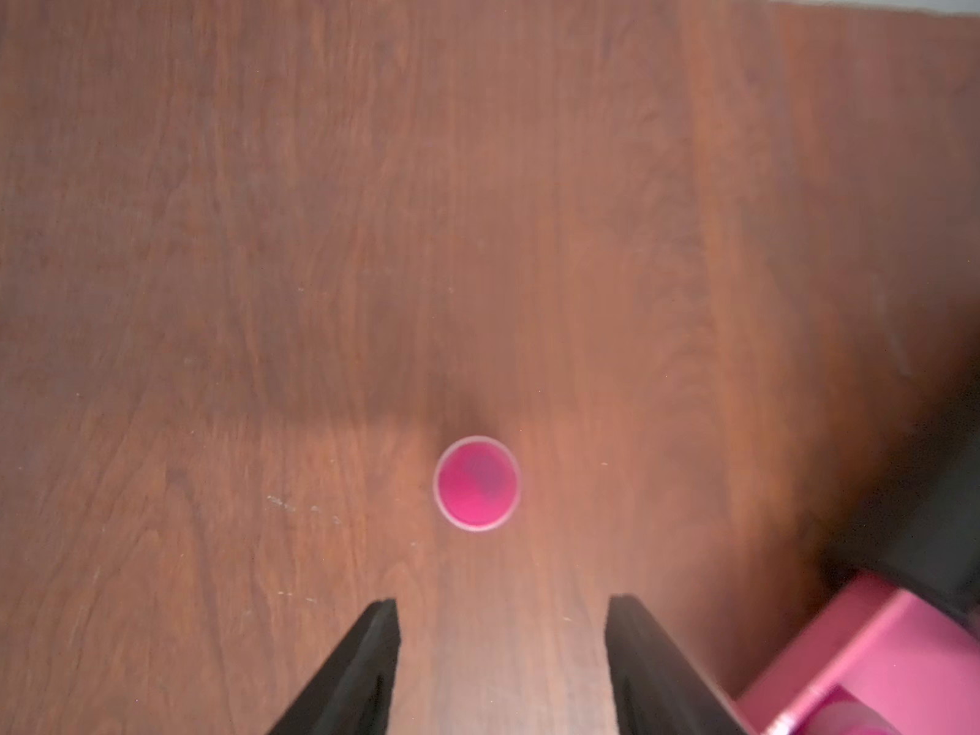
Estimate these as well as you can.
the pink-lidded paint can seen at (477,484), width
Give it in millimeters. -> 35mm.
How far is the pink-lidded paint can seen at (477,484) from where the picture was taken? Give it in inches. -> 6.1in.
